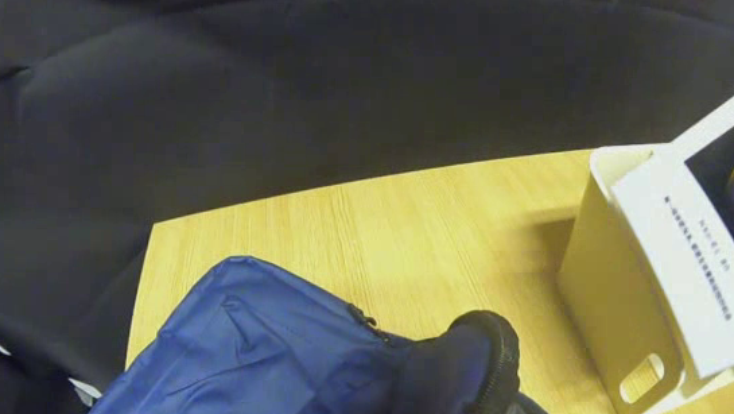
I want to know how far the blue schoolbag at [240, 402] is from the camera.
Close to 30.5 centimetres.
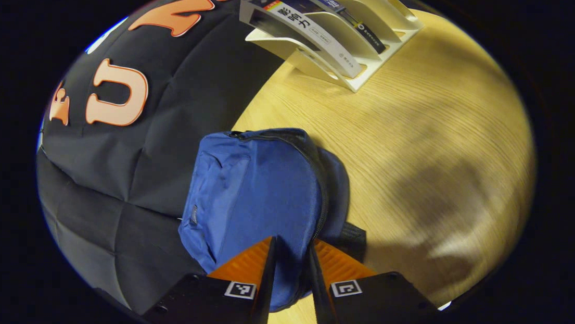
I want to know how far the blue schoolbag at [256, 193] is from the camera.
Close to 19.1 centimetres.
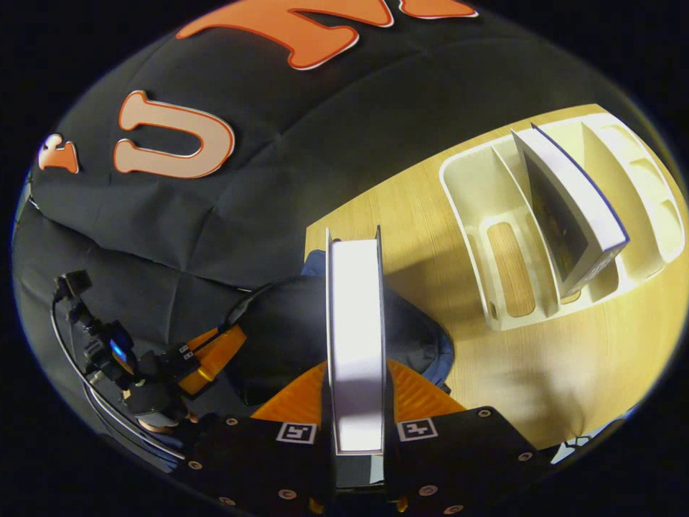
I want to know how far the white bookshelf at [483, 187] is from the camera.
Close to 30.0 centimetres.
